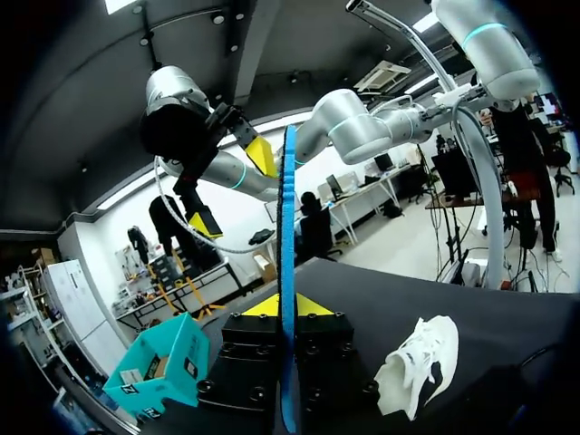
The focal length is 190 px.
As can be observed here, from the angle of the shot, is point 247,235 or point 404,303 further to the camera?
point 247,235

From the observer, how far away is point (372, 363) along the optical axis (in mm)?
282

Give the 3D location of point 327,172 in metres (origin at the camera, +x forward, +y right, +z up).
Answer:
(3.739, 0.794, 1.004)

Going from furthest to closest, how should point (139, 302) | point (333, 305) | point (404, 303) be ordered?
point (139, 302), point (333, 305), point (404, 303)

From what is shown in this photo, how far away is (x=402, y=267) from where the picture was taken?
1.725m

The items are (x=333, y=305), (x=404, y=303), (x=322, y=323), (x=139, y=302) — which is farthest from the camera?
(x=139, y=302)

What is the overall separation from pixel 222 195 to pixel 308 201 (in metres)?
1.569

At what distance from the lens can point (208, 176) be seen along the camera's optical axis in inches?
18.73

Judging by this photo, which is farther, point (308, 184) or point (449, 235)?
point (308, 184)

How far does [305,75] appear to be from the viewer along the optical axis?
115.98 inches

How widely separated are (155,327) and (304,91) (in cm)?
404.6

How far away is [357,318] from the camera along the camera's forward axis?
450mm

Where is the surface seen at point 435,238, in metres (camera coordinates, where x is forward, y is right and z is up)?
(1.814, 1.780, -0.201)

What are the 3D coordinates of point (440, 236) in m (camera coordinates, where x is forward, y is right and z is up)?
(1.740, 1.810, -0.175)

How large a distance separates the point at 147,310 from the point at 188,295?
0.975 m

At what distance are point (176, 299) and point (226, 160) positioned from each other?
10.831 feet

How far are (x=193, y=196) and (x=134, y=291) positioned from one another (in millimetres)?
3646

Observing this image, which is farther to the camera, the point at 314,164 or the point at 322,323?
the point at 314,164

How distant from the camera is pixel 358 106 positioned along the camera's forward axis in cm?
36.8

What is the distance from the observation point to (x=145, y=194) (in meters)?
2.671

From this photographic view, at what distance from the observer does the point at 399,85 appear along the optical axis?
9.849 feet

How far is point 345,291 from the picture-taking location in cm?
61.2

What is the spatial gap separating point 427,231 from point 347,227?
166.1cm
